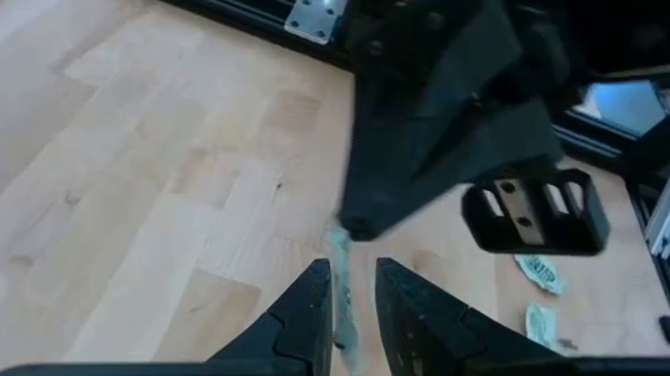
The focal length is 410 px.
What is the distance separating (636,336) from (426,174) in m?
0.36

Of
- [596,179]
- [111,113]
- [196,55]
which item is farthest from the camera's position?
[596,179]

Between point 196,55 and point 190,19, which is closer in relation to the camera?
point 196,55

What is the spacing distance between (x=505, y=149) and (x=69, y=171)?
295mm

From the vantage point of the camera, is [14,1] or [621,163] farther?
[621,163]

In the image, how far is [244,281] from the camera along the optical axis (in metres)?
0.28

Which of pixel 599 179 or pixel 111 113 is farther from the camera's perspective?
pixel 599 179

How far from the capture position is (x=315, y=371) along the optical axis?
0.06m

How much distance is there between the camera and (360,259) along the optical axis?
0.32 meters

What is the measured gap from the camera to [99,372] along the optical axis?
0.03 m

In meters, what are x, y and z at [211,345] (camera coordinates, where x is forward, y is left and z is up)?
(0.248, 0.078, -0.099)

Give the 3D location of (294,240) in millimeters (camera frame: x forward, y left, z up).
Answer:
(313, 32, -41)

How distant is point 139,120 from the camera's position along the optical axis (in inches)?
13.29

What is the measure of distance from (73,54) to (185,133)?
135 mm

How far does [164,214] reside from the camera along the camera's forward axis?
0.959 ft

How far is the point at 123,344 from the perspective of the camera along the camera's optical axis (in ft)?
0.76

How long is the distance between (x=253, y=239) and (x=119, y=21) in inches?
11.11

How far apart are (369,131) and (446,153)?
2.5cm

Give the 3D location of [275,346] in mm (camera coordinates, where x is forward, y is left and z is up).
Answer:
(61, 9, -24)

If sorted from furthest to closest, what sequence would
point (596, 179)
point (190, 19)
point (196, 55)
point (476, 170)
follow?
point (596, 179), point (190, 19), point (196, 55), point (476, 170)

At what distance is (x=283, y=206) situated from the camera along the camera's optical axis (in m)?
0.33

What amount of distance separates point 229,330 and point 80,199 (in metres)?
0.14

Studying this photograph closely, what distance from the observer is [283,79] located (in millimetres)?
429
